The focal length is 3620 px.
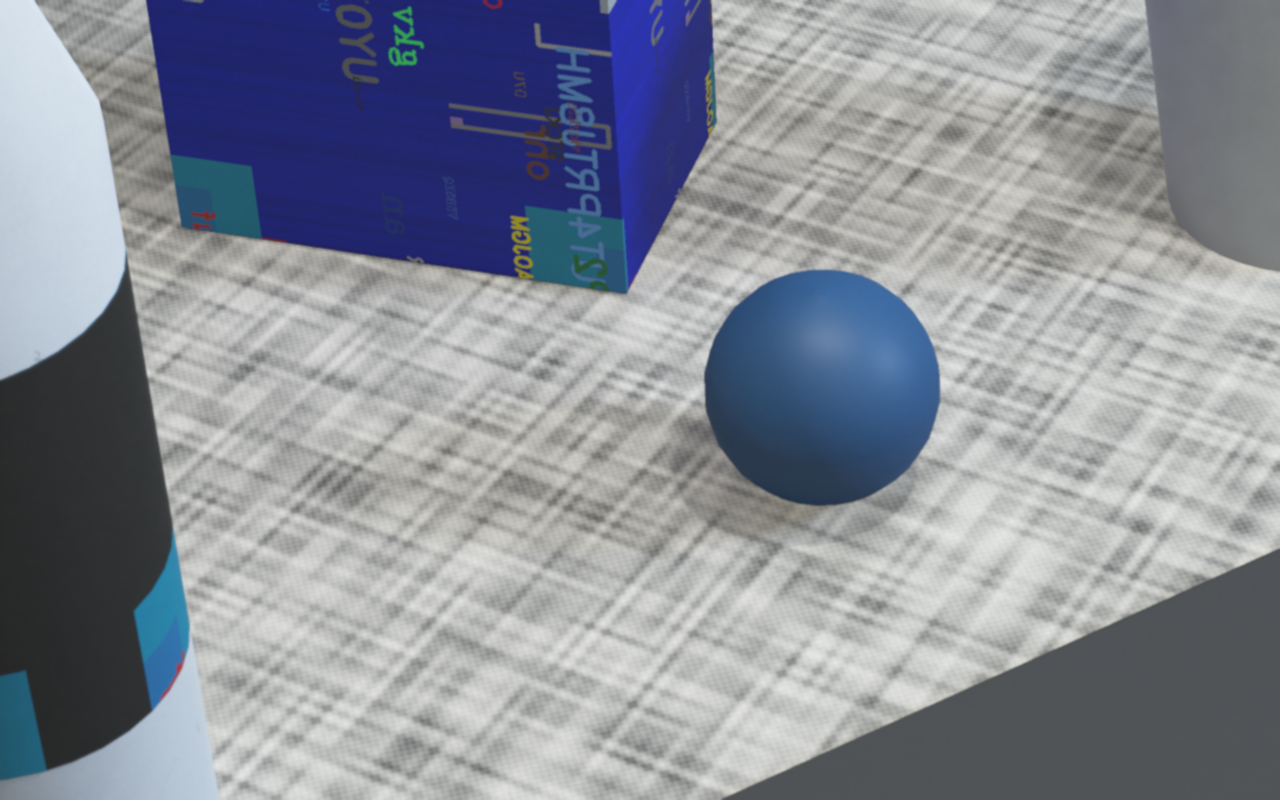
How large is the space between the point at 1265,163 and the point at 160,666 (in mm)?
247

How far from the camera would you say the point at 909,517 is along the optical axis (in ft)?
2.16

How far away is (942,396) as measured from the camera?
0.69m

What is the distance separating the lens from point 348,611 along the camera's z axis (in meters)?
0.65

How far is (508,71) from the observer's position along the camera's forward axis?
0.69 metres

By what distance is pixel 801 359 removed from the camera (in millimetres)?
634

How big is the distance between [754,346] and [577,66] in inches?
3.03

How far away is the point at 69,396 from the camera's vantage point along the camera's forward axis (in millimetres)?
524

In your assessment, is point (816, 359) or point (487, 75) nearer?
point (816, 359)

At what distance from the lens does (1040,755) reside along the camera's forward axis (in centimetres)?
59.1

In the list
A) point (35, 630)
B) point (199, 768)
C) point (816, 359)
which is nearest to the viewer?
point (35, 630)

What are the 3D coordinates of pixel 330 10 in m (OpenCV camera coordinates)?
(-0.059, -0.075, 0.693)

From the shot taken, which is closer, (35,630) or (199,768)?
(35,630)

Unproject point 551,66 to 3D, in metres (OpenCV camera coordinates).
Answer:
(-0.017, -0.063, 0.685)

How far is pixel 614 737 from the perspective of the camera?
2.022ft

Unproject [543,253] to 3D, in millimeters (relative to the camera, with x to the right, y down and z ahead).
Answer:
(-19, -29, 714)

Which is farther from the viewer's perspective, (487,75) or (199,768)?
(487,75)

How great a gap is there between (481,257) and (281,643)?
11.2 cm

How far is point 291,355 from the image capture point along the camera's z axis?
70.5 centimetres

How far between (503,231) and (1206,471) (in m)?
0.15

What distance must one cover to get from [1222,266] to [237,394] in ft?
0.64

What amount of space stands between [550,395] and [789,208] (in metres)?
0.07

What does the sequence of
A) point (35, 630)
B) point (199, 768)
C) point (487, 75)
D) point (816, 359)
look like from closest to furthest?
point (35, 630) < point (199, 768) < point (816, 359) < point (487, 75)
